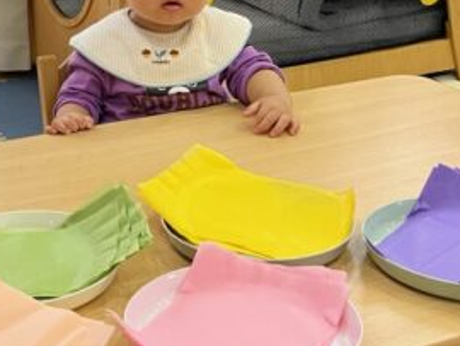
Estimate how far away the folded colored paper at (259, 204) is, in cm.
104.3
